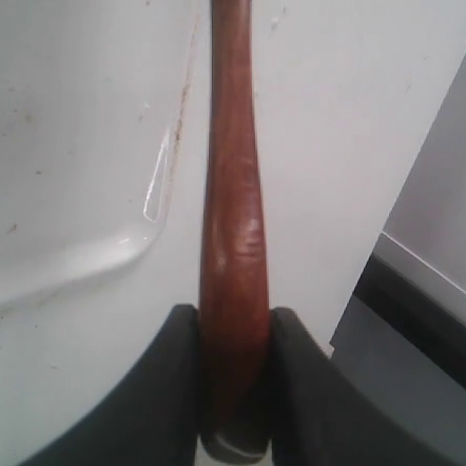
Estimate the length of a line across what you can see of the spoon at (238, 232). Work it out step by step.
True size ≈ 1.3 cm
Opposite edges: (203, 232), (264, 232)
Apparent size = 264 - 203 = 61 px
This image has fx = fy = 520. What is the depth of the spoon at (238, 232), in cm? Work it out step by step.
Distance = focal length · true size / apparent size = 520 · 1.3 / 61 = 11.1 cm
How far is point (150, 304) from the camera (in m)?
0.364
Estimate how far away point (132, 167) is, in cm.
28.8
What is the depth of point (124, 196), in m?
0.296
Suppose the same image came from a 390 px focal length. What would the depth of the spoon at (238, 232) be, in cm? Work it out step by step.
Distance = focal length · true size / apparent size = 390 · 1.3 / 61 = 8.3 cm
